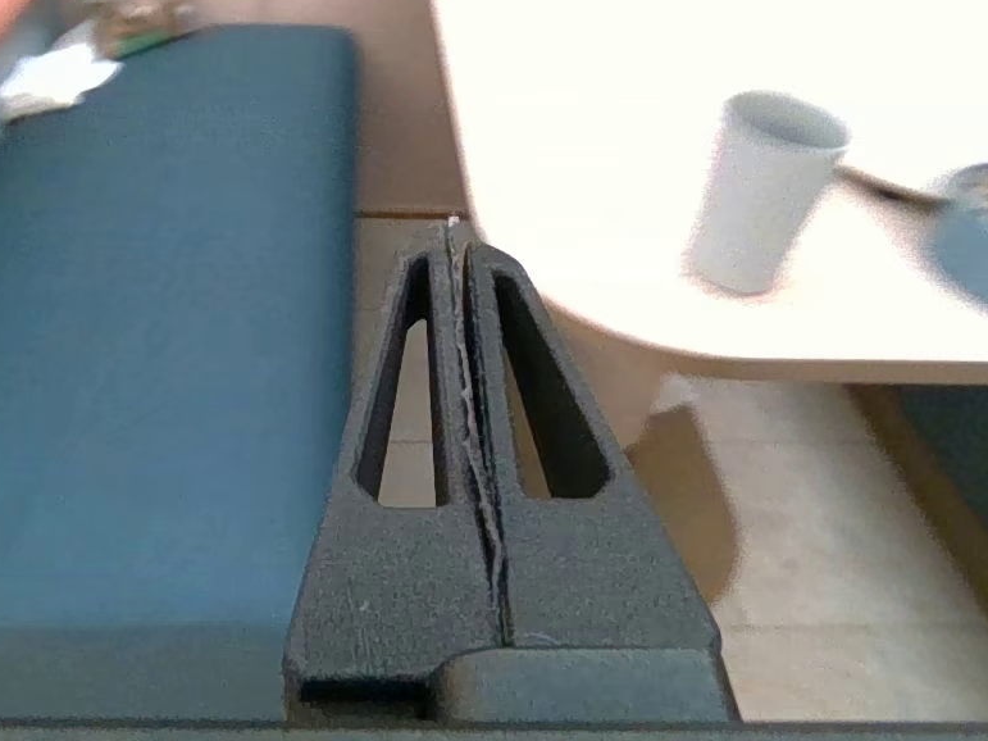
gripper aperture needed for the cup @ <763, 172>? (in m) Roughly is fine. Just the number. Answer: 0.06
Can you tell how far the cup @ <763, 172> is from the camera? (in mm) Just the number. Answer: 477
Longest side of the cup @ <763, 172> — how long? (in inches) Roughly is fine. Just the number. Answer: 5
